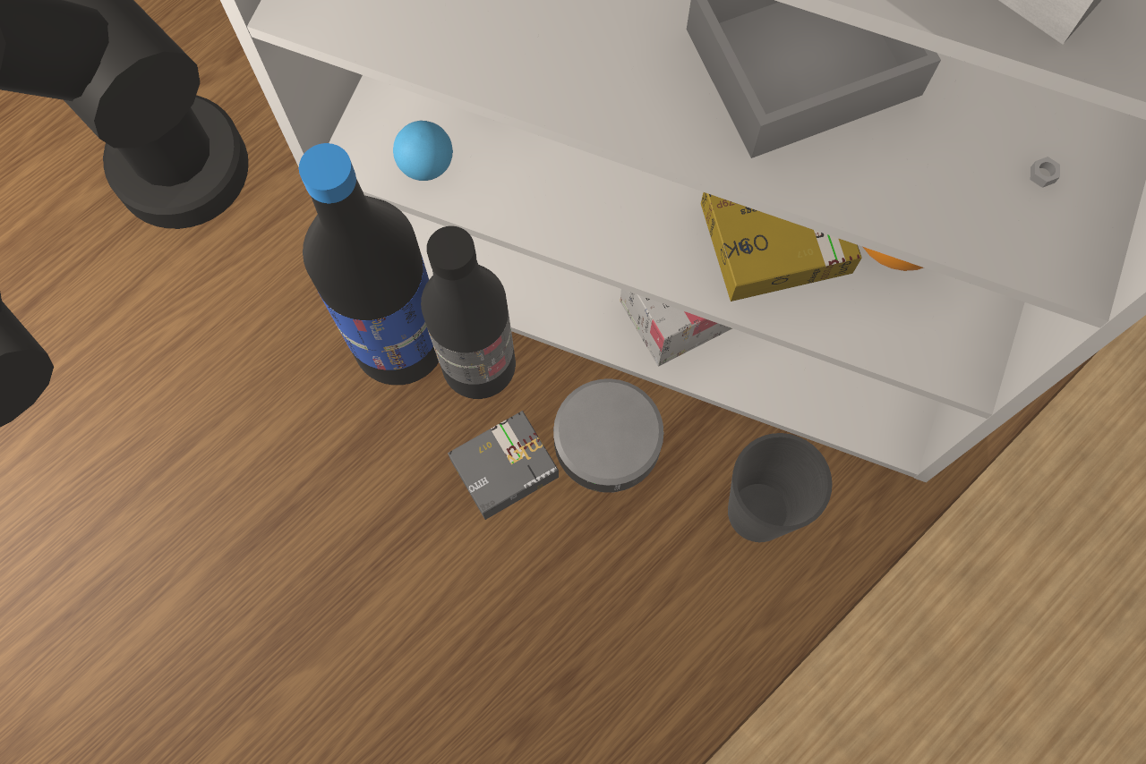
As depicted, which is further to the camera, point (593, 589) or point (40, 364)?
point (593, 589)

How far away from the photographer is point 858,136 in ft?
2.041

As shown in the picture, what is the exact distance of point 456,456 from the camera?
90.4cm

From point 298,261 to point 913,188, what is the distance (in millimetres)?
550

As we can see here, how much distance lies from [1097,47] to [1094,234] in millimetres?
186

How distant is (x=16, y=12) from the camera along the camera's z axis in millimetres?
735

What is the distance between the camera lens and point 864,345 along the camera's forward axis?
0.769 meters

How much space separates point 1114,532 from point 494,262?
51.62 inches

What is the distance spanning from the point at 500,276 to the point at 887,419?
33.2cm

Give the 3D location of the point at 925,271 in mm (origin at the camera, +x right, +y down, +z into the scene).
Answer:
(235, -74, 784)

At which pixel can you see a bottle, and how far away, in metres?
(366,270), 0.755 metres

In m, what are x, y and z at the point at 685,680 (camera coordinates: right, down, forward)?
(0.084, 0.224, 0.881)

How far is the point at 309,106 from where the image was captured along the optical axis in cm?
76.0

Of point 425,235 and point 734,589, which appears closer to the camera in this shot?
point 734,589

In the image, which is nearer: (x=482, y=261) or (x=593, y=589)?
(x=593, y=589)

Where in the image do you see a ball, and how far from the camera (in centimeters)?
(423, 150), 77.0 centimeters

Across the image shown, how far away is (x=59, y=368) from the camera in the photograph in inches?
37.62

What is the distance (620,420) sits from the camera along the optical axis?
90.6 cm

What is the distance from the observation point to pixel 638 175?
0.806 meters
